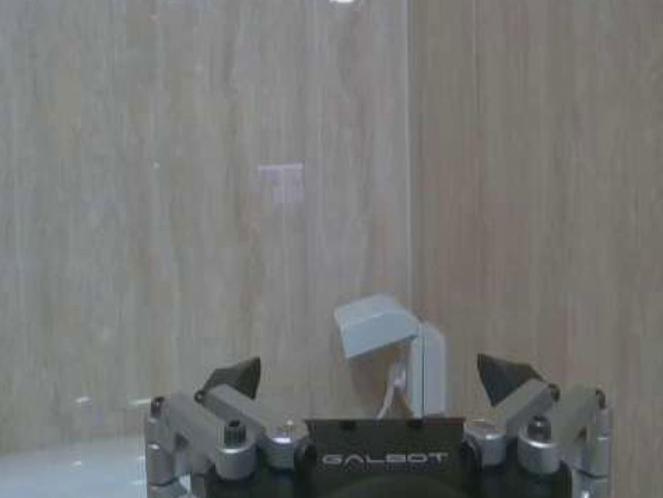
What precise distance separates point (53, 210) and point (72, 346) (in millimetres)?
158

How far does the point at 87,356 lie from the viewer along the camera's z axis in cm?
72.5

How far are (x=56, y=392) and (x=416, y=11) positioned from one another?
0.737 meters

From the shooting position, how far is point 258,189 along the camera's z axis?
0.759 metres

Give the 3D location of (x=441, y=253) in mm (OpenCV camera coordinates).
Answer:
(166, 5, 679)

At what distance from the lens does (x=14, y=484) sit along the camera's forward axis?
1.797 ft

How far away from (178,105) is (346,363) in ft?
1.372

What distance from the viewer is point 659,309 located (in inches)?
12.34

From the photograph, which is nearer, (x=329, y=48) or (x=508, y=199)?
(x=508, y=199)

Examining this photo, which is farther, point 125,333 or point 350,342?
point 125,333

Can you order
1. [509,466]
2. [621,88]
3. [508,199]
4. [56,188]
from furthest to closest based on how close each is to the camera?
[56,188] → [508,199] → [621,88] → [509,466]

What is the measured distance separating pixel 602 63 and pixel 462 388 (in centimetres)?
36.8

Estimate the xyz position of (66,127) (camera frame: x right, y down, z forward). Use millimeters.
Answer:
(-402, -138, 708)

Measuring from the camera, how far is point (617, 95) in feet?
1.147

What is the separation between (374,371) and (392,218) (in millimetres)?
200

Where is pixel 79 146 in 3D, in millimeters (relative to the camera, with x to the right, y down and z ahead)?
(-384, -118, 712)

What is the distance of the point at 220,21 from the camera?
0.748 meters

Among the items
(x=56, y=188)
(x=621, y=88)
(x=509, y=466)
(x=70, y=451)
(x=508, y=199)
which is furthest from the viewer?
(x=56, y=188)

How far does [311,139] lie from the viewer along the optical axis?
2.539 feet

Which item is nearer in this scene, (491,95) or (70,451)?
(491,95)

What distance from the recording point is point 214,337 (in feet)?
2.475

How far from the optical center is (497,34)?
52.3cm

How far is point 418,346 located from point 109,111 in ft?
1.778
